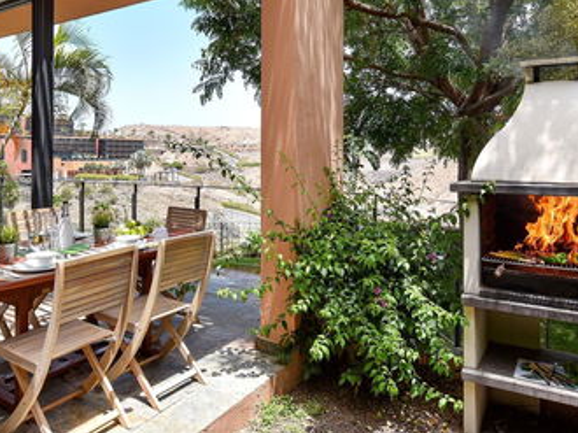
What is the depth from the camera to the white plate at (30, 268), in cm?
258.6
